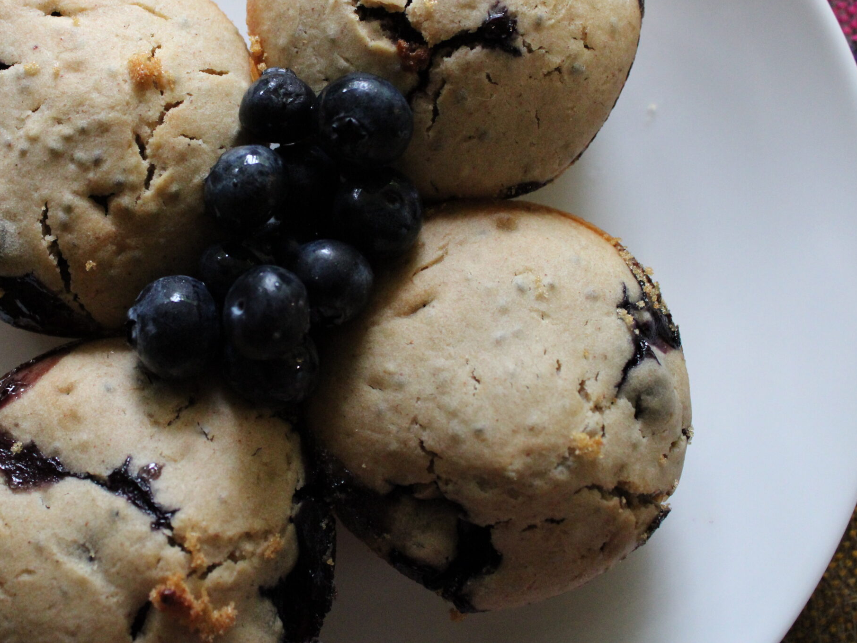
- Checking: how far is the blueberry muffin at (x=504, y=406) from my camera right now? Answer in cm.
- 19.0 centimetres
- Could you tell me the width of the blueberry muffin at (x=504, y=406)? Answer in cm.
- 6.9 centimetres
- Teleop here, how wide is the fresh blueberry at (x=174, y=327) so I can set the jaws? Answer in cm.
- 1.7 centimetres
